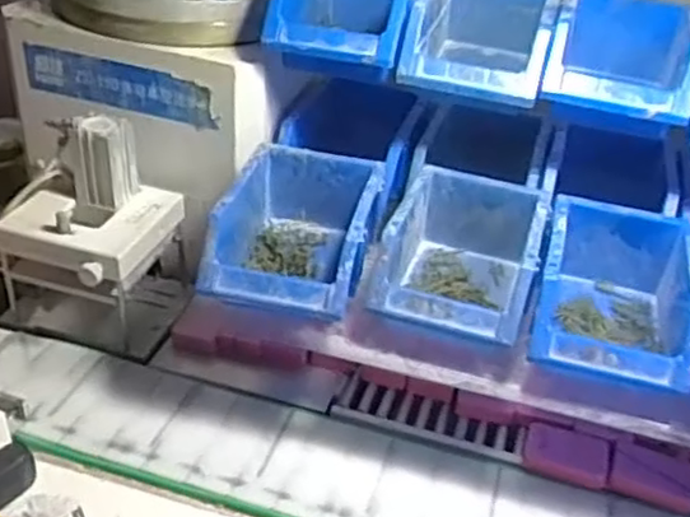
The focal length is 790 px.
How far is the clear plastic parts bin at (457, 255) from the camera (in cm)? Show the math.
Endpoints: (381, 233), (535, 272)
Actual size ≈ 13.4 cm
Apparent size = √((535 − 381)² + (272 − 233)²) = 159 px
Depth = focal length × actual size ÷ apparent size = 790 × 13.4 ÷ 159 = 66.6 cm
